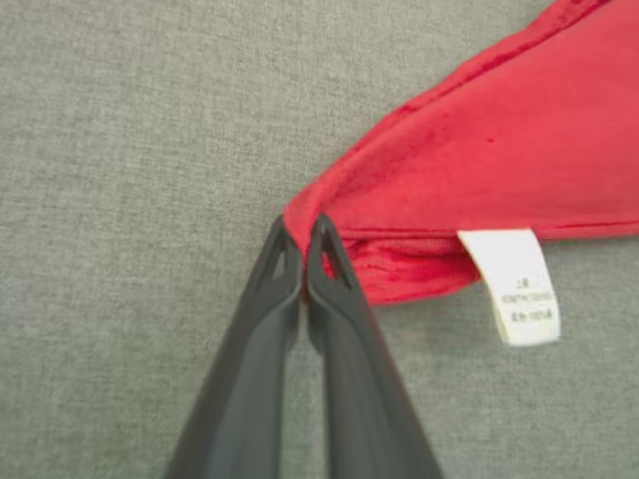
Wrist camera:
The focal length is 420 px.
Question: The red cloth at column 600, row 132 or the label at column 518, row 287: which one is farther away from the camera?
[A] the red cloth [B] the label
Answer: A

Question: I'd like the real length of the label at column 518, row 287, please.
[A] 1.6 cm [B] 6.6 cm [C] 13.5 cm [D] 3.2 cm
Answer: D

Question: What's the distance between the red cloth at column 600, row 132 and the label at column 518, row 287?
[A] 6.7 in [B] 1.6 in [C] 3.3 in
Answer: C

